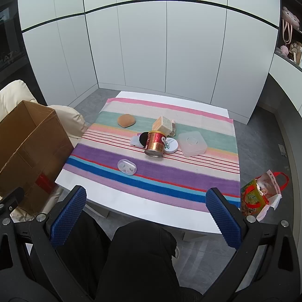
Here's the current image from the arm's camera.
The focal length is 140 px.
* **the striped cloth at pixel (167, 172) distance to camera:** 40.2 centimeters.
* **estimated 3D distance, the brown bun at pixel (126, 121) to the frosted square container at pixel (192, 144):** 25.3 centimeters.
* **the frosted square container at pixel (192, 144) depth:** 42.9 centimeters.
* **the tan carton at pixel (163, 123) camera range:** 43.4 centimeters.
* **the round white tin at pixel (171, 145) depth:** 44.3 centimeters.
